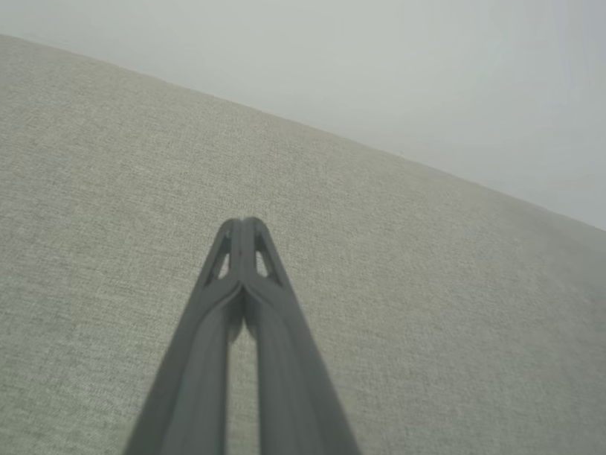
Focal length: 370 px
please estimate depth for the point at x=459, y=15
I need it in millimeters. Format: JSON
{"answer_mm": 527}
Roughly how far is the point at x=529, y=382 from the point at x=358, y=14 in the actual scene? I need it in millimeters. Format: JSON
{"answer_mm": 489}
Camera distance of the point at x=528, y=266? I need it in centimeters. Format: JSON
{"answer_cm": 36.4}
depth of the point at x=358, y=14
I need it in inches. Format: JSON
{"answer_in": 20.3}
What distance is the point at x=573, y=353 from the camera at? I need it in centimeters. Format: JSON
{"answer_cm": 29.4}
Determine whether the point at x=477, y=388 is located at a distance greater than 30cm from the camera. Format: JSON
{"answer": false}
